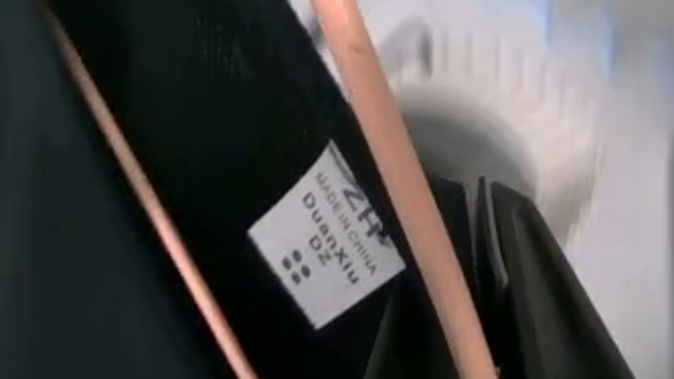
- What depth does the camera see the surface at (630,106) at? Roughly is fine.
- 62 inches
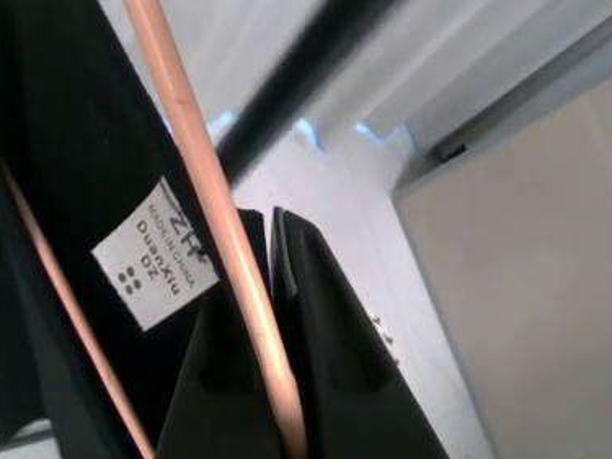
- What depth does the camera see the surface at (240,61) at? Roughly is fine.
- 46 inches
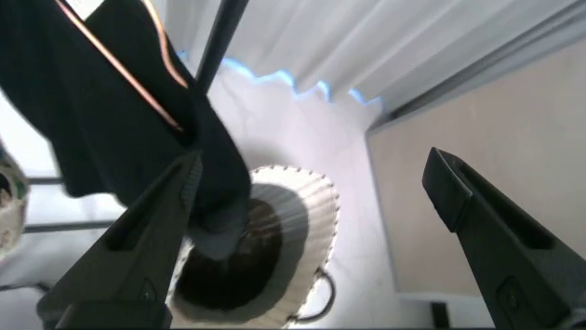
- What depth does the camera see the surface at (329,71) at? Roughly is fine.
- 54 inches
